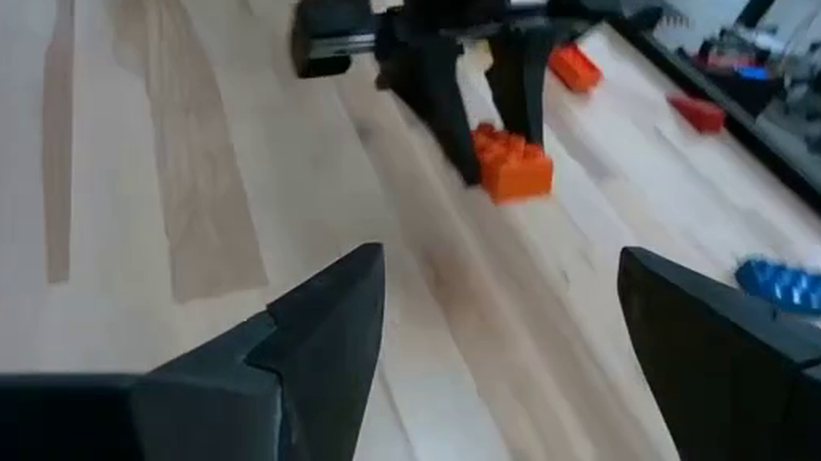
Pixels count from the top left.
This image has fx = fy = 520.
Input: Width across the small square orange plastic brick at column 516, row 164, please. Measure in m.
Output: 0.032 metres
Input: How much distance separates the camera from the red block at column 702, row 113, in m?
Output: 0.539 metres
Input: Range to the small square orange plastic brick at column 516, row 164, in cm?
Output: 26.2 centimetres
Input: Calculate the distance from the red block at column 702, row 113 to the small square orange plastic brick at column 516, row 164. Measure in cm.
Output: 36.2 centimetres
